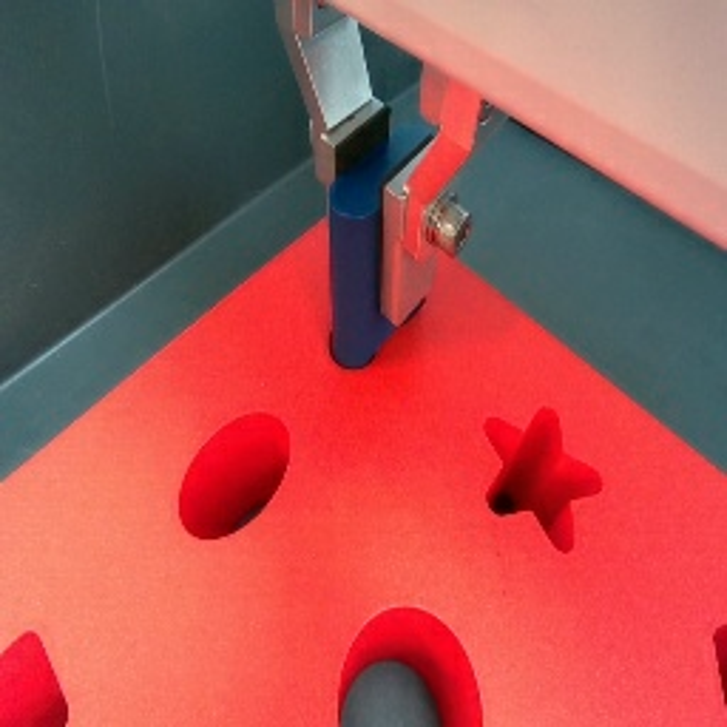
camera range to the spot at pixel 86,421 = 0.140 metres
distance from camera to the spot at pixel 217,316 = 0.163 metres
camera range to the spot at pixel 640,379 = 0.222 metres
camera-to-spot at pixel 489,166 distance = 0.304 metres
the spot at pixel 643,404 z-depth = 0.214 metres
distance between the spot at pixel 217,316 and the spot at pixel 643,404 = 0.200 metres
